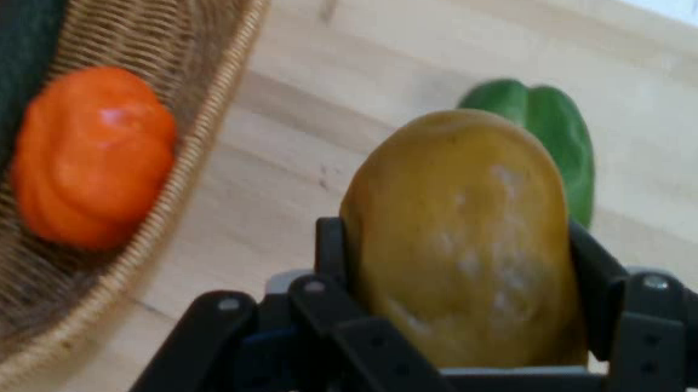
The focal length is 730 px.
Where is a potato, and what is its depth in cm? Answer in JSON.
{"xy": [462, 237], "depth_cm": 14.9}
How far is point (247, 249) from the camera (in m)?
0.369
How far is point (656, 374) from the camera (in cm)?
10.3
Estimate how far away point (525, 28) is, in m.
0.435
